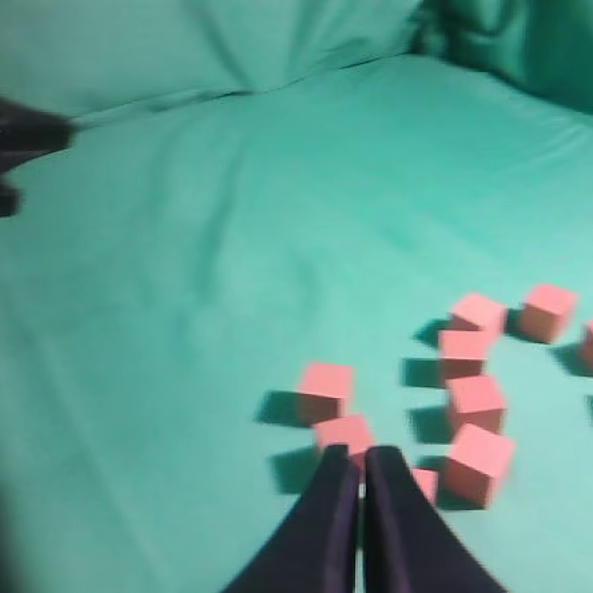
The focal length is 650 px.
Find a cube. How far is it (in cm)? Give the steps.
Pixel: (480, 457)
Opposite edges: (462, 497), (491, 433)
Size in the image = √((491 − 462)² + (497 − 433)²) = 70 px
True size ≈ 4.1 cm
Distance from the camera = focal length × true size ÷ size in the image = 650 × 4.1 ÷ 70 = 38.1 cm
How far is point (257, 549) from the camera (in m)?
0.356
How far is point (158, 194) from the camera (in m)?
0.691
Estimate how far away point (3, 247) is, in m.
0.613
